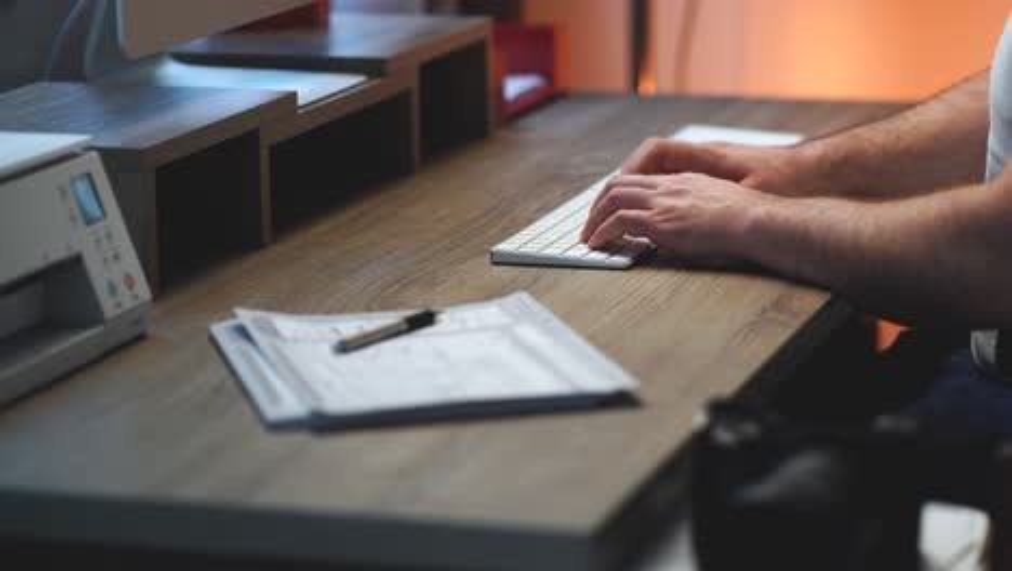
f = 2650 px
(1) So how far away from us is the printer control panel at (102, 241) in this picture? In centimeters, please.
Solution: It's roughly 214.3 centimeters from the lens.
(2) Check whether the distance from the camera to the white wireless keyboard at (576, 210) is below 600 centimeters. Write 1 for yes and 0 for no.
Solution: 1
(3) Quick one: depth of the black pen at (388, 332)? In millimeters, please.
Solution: About 2123 millimeters from the camera.
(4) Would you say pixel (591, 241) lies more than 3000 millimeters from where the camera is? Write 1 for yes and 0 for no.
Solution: 0
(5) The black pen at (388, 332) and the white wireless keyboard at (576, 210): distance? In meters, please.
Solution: Roughly 0.447 meters.
